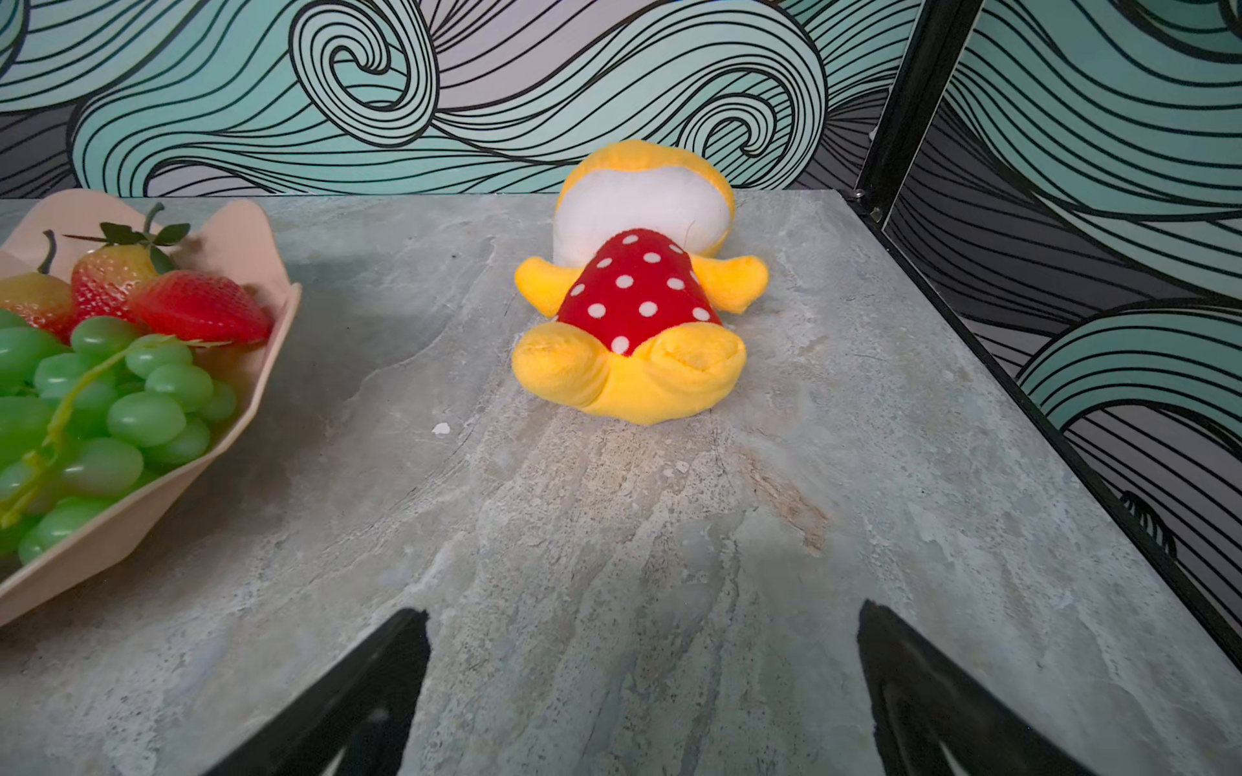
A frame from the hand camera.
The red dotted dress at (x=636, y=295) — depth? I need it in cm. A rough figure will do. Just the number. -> 20
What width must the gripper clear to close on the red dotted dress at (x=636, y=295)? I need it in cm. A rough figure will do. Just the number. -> 7
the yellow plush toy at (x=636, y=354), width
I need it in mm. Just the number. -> 115
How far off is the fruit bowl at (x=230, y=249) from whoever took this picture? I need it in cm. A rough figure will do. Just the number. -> 22
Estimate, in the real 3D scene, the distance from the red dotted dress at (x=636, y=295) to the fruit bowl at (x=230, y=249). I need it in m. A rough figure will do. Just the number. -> 0.21
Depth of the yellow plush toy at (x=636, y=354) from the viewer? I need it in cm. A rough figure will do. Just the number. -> 19
